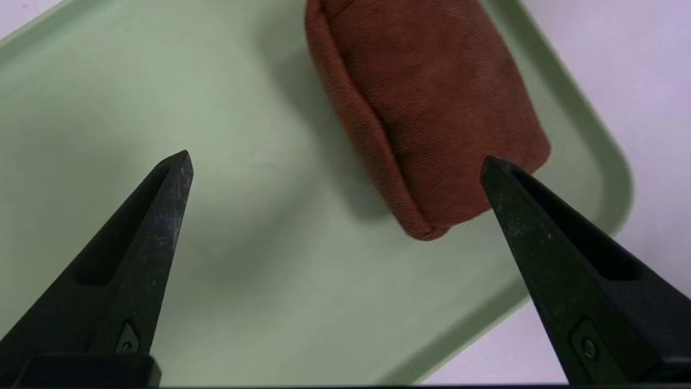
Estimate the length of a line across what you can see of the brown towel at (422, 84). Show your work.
True span ≈ 7.7 cm
Edge pixels: (344, 127), (503, 42)
Apparent span = sqrt((503 - 344)^2 + (127 - 42)^2) = 180 px
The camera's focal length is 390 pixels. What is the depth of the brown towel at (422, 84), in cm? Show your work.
Depth = focal length * true span / apparent span = 390 * 7.7 / 180 = 16.7 cm
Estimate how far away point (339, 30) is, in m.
0.158
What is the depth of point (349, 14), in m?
0.155
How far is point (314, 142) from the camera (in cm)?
21.6
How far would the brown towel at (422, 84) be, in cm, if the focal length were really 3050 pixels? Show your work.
Depth = focal length * true span / apparent span = 3050 * 7.7 / 180 = 130.5 cm
